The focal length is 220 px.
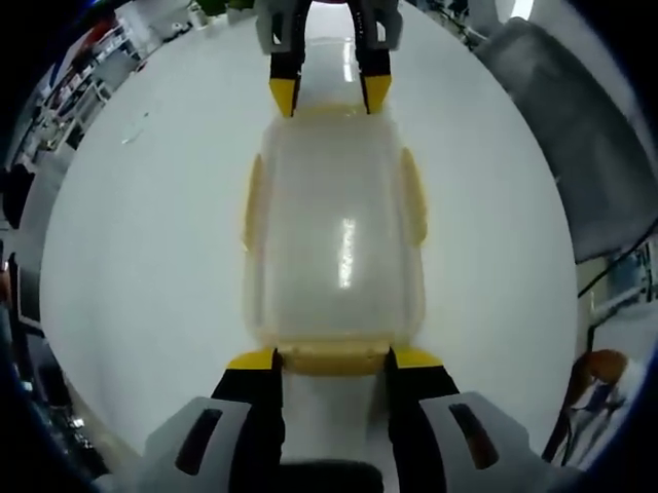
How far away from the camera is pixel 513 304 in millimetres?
123

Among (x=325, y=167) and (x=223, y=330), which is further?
(x=325, y=167)

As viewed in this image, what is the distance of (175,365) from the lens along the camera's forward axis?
0.117 m

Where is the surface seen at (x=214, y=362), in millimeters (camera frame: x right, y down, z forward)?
(-83, 79, 119)

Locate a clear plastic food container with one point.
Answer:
(337, 241)

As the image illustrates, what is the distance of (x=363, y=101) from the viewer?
0.174 meters

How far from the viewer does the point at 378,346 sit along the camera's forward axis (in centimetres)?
11.0

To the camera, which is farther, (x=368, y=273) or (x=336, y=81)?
(x=336, y=81)

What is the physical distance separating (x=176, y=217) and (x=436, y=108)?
266 mm

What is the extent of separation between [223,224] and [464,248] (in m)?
0.173

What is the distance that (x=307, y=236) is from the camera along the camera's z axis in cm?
13.9

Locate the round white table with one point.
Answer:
(144, 236)

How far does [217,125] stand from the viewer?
6.84 inches

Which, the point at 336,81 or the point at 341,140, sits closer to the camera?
the point at 341,140

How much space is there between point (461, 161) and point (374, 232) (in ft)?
0.347

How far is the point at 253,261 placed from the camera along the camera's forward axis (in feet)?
0.445

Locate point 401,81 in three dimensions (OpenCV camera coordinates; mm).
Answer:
(75, -187, 186)

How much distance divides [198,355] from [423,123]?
0.265m

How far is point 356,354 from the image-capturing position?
10.7 centimetres
